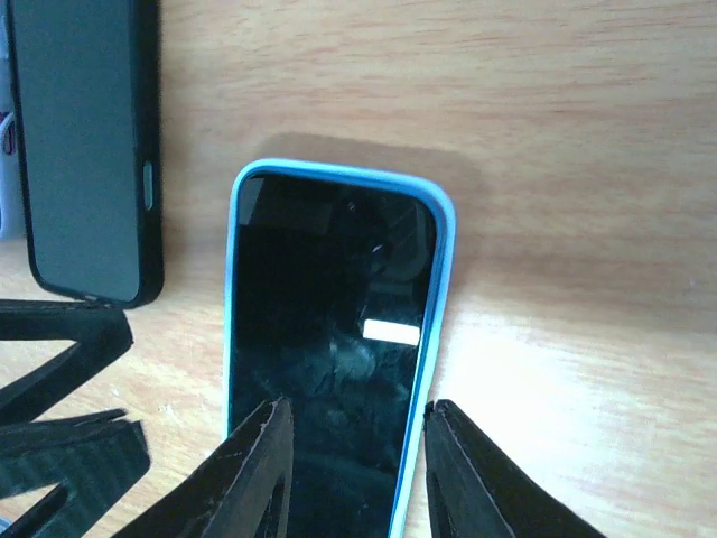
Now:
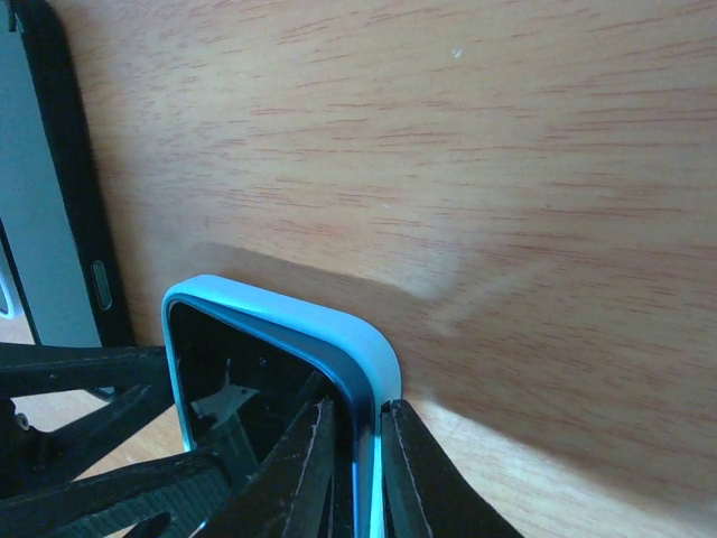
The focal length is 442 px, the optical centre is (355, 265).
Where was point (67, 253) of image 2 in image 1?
[116, 154]
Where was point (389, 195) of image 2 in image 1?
[460, 83]
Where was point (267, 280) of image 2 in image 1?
[336, 164]
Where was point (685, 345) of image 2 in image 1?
[657, 165]
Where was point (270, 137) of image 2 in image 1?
[362, 44]
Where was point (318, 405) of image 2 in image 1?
on the gripper
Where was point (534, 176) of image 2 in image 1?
[568, 63]
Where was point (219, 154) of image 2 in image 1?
[308, 59]
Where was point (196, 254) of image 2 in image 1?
[263, 150]
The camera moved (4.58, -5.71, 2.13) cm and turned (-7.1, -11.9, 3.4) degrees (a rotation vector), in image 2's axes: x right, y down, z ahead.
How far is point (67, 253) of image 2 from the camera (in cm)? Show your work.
Match in image 1: (116, 154)
Lens distortion: small
Without the rotation = (116, 154) rotated by (7.1, 11.9, -3.4) degrees = (211, 117)
Parallax in x = 211 − 67 = 144 px
Pixels from centre = 211 − 355 = -144 px
Depth = (focal length × move right − pixels from centre × move ahead) / parallax = (442 × 4.58 − (-144) × 2.13) / 144 = (2024.36 − (-306.72)) / 144 = 2331.08 / 144 = 16.2 cm
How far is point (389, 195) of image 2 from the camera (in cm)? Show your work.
Match in image 1: (460, 83)
Lens distortion: small
Without the rotation = (460, 83) rotated by (7.1, 11.9, -3.4) degrees = (560, -12)
Parallax in y = -12 − 195 = -207 px
Pixels from centre = -12 − 265 = -277 px
Depth = (focal length × move down − pixels from centre × move ahead) / parallax = (442 × (-5.71) − (-277) × 2.13) / (-207) = (-2523.82 − (-590.01)) / (-207) = -1933.81 / (-207) = 9.3 cm
